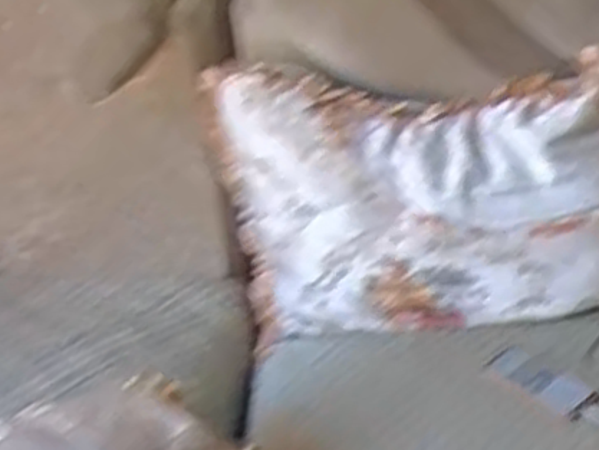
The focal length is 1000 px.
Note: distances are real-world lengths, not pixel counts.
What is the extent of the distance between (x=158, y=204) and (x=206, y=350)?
10.73 inches

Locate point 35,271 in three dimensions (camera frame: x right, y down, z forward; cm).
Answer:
(-46.5, 8.2, 183.7)

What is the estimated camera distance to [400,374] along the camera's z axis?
1.467 metres

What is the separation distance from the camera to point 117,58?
1.707 metres

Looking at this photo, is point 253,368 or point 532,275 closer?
point 532,275

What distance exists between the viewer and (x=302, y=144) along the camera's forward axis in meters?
1.552

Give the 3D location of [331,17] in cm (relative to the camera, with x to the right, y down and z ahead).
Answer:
(5.2, -34.0, 165.4)

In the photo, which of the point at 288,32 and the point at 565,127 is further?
the point at 288,32

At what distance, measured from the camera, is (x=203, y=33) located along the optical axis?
1.685m

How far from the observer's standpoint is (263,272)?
66.96 inches

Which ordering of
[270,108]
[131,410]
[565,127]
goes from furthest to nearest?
[270,108], [565,127], [131,410]

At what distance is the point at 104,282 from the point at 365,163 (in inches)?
21.22

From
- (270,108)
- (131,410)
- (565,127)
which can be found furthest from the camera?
(270,108)

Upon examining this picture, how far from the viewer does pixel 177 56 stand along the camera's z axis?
165.5 centimetres

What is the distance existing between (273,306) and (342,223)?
8.62 inches

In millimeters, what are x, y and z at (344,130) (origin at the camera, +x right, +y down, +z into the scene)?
(69, -146, 1551)

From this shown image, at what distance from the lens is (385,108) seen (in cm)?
154.1

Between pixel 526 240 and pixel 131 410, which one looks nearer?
pixel 131 410

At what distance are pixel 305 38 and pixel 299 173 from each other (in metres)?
0.245

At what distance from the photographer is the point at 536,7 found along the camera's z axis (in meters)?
1.486

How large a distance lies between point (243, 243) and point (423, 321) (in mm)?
357

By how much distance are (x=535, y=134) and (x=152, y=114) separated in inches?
25.49

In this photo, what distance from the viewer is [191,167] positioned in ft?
5.753
